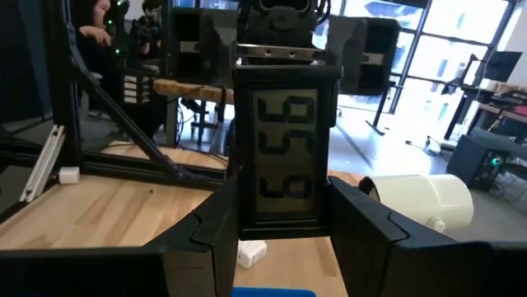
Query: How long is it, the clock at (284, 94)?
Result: Approx. 5.6 cm
